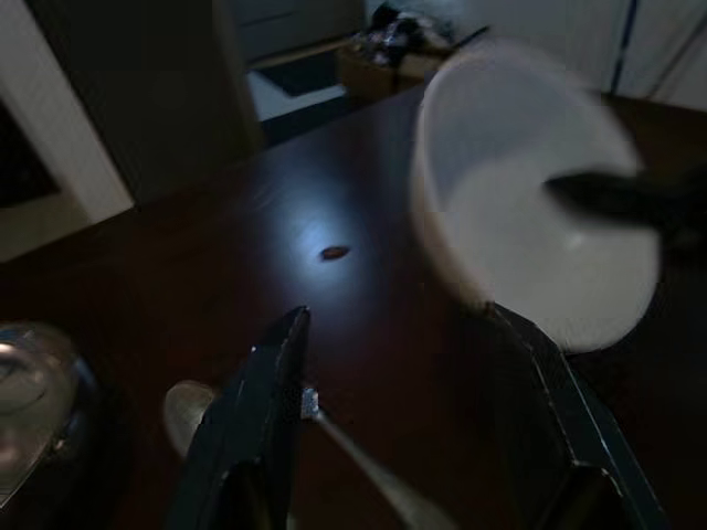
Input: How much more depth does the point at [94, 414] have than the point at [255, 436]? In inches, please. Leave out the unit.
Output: 7.9
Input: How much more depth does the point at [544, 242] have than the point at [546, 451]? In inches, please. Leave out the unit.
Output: 7.6
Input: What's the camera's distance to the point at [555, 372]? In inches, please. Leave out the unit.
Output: 3.2
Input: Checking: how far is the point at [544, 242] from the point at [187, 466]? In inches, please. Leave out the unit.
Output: 9.7
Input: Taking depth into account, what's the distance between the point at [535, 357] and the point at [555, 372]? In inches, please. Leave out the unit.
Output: 0.2
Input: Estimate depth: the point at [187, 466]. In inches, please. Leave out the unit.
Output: 2.6
